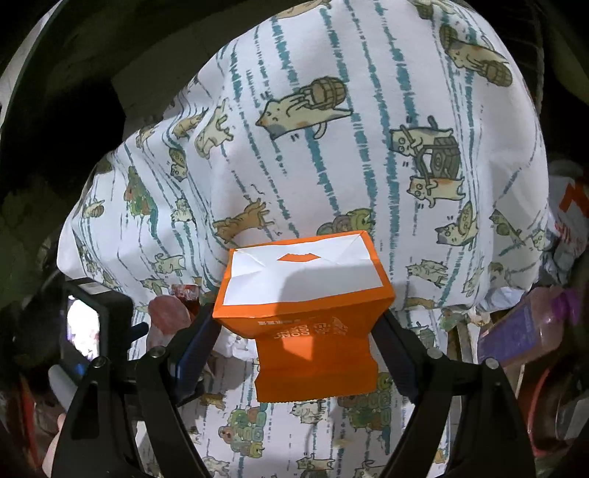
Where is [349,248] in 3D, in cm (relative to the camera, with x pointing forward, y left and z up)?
(12.6, -3.2, -0.1)

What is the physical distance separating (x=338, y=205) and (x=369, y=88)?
0.080 m

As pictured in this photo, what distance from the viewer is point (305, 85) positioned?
0.098 m

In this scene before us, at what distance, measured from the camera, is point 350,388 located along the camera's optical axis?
0.433ft

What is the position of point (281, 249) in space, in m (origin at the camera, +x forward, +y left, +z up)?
(0.133, 0.007, -0.002)

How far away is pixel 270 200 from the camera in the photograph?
142mm

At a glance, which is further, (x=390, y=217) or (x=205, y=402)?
(x=205, y=402)

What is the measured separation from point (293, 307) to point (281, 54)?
13.0 centimetres

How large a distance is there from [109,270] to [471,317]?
611 millimetres

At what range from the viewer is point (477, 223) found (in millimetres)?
139

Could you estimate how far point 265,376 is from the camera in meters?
0.133

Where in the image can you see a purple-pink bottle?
[526,327]

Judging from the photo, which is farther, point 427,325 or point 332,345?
point 427,325

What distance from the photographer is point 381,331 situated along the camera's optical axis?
0.100 metres

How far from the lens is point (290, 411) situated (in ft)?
0.733

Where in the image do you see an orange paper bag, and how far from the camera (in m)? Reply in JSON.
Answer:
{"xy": [306, 313], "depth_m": 0.098}

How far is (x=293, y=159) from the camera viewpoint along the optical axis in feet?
0.408

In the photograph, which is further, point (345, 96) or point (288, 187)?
point (288, 187)

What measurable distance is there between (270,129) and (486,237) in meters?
0.213
